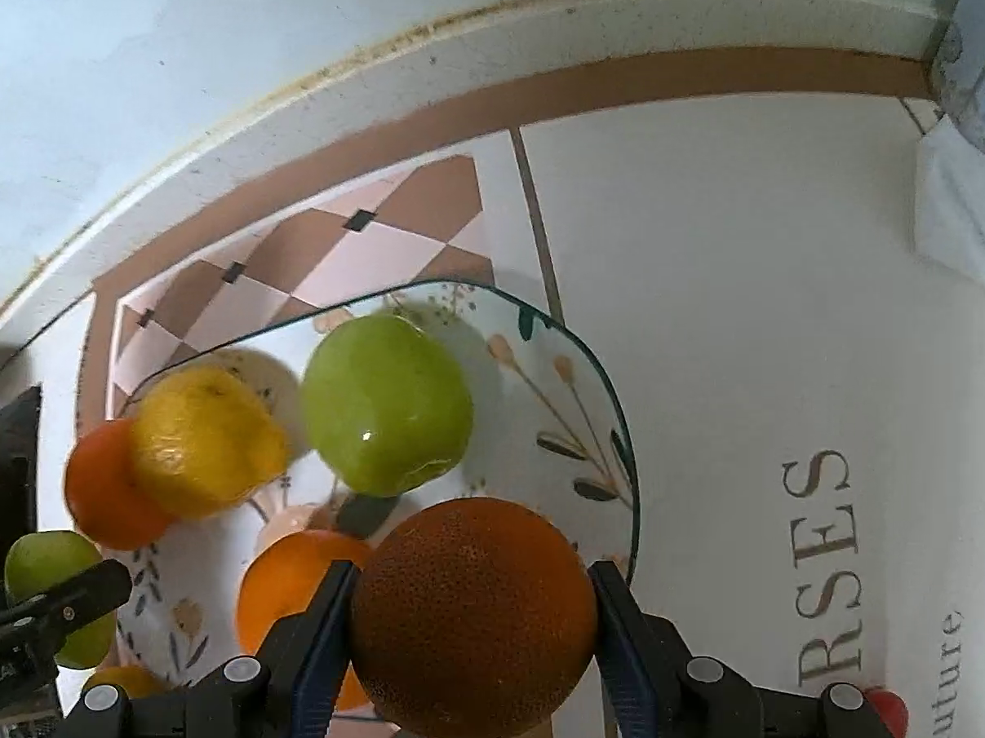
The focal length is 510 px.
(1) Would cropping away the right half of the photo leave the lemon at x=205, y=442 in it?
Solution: yes
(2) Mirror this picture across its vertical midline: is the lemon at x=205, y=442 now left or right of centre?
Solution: right
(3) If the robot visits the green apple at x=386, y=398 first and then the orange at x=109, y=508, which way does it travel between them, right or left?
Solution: left
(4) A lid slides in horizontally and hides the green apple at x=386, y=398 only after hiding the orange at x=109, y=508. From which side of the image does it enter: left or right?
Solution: left
